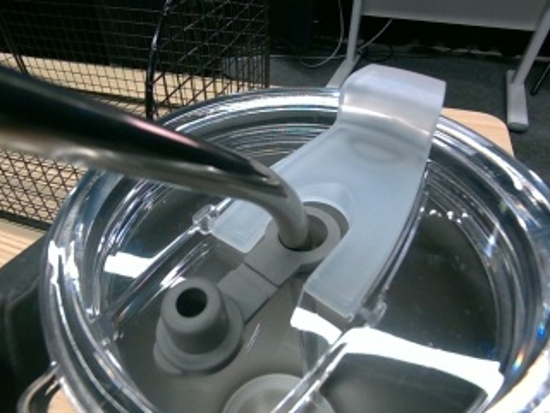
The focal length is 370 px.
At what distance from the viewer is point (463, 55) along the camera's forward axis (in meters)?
2.047

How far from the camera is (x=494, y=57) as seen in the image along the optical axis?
2.035m

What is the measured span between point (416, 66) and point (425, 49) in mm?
207

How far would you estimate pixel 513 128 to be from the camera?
1567 mm

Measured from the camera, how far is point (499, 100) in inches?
67.70

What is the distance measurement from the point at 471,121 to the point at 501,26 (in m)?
1.683

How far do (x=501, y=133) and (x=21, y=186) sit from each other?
45.2 centimetres

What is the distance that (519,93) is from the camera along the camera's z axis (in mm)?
1710

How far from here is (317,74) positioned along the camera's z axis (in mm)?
1821

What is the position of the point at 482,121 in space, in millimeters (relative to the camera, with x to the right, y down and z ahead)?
(211, -87, 395)

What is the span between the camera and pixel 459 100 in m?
1.718

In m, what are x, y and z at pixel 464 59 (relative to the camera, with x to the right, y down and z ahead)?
(0.989, -0.770, 2.013)

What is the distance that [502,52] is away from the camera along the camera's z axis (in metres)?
2.045
